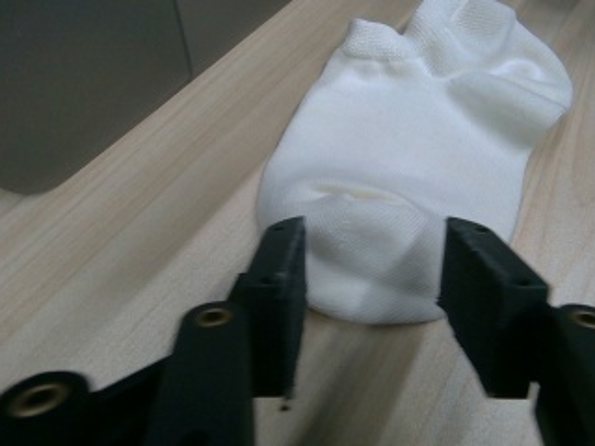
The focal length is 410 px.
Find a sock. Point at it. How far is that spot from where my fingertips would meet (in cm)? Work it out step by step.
Where the fingertips would meet: at (374, 249), depth ~ 11.4 cm
Sock: at (434, 103), depth ~ 15.4 cm
Ahead = object depth - fingertip depth = 15.4 - 11.4 = 4.0 cm
Right of the fingertips ~ 2.6 cm
Down from the fingertips ~ -5.3 cm
Distance = sqrt(ahead**2 + right**2 + down**2) = sqrt(4.0**2 + 2.6**2 + (-5.3)**2) = 7.1 cm
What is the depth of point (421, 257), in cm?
11.0
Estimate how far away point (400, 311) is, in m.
0.117
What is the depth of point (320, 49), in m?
0.169
